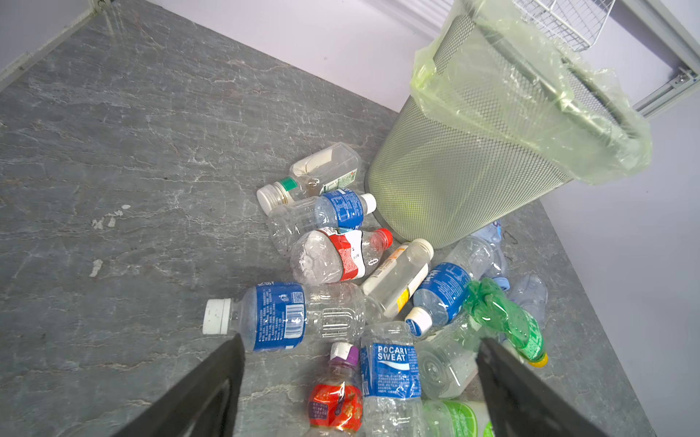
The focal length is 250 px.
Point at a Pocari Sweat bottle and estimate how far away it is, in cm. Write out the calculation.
Pixel: (392, 410)
Edges: (362, 381), (419, 378)
Span in the image = sqrt((419 - 362)**2 + (381 - 378)**2) = 57 px
Real span ~ 6.2 cm
Distance from the camera = focal length * real span / span in the image = 250 * 6.2 / 57 = 27.2 cm
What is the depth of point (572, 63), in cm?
36.4
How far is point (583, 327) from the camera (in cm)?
55.3
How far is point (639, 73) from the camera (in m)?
0.590
